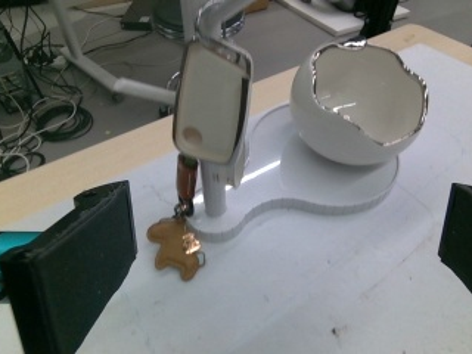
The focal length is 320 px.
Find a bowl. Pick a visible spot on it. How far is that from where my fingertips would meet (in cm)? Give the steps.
Where the fingertips would meet: pixel (284, 195), depth ≈ 11.2 cm
Bowl: pixel (360, 96), depth ≈ 36.3 cm
Forward = object depth - fingertip depth = 36.3 - 11.2 = 25.1 cm
Right of the fingertips ≈ 11.1 cm
Down from the fingertips ≈ -9.7 cm
Total distance = √(forward² + right² + down²) = √(25.1² + 11.1² + (-9.7)²) = 29.1 cm
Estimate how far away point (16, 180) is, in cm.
35.1
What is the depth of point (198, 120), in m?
0.188
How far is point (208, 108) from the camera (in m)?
0.184
